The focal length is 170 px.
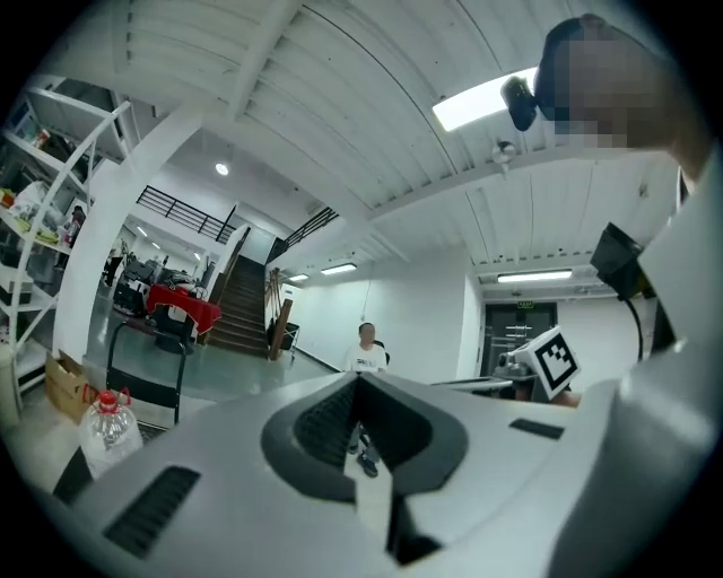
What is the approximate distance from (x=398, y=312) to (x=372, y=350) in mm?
1153

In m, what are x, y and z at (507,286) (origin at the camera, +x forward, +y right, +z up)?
(3.208, 3.452, 0.075)

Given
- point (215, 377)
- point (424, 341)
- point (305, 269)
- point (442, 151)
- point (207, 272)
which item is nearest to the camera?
point (442, 151)

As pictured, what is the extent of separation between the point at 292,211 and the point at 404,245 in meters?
5.930

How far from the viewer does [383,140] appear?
1.280 metres

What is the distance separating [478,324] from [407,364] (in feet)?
5.746

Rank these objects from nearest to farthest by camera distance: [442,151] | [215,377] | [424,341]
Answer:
[442,151] < [215,377] < [424,341]

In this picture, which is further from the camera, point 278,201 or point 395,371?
point 278,201

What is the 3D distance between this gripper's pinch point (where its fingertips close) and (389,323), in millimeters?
2922

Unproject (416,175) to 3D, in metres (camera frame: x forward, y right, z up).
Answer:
(1.568, 0.613, 1.219)

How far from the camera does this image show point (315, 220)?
14.154 feet

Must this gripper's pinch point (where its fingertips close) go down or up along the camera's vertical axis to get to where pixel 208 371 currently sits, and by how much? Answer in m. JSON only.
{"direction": "down", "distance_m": 0.910}

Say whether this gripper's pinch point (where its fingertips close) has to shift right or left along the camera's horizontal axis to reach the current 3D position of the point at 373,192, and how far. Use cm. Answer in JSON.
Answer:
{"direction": "right", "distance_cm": 17.3}

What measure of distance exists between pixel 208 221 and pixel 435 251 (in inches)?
302.79

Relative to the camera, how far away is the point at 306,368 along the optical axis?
322.2cm

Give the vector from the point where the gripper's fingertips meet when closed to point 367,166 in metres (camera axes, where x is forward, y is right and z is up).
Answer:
(1.492, 0.088, 1.383)

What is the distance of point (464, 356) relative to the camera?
2.160 m

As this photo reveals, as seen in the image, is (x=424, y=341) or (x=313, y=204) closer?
(x=424, y=341)

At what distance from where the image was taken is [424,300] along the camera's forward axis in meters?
2.610

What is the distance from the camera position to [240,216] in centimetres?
704.2

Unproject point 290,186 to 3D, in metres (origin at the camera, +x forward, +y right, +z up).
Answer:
(5.674, -2.590, 3.929)

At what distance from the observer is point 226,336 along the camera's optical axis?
9.061ft

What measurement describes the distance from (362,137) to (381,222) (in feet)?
3.989

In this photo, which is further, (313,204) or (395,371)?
(313,204)

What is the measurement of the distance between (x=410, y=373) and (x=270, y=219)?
844.7 cm

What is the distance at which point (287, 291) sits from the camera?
5648mm

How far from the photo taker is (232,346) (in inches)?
104.51
